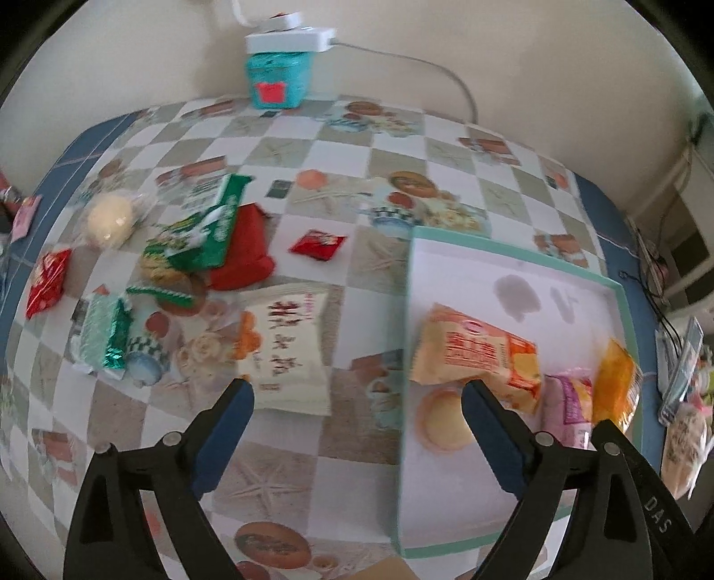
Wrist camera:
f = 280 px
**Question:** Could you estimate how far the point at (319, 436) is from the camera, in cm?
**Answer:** 16.4 cm.

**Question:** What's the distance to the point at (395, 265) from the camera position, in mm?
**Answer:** 220 mm.

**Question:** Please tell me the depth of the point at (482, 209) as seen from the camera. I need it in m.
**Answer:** 0.261 m.

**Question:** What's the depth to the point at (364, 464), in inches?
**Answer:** 6.3 in.

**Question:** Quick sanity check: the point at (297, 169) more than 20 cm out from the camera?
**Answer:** Yes.

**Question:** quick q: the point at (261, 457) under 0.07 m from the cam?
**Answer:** No.

